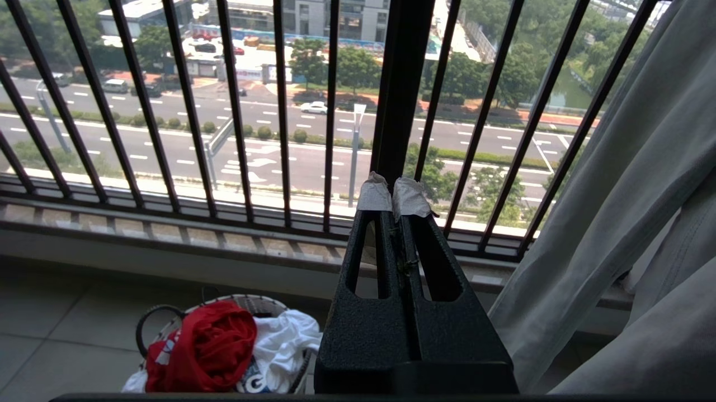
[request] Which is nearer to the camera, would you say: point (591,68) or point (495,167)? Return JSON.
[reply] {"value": "point (591,68)"}
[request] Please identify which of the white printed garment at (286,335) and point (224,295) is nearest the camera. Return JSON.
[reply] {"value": "white printed garment at (286,335)"}
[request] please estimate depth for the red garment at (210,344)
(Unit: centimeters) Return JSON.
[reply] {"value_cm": 71.5}
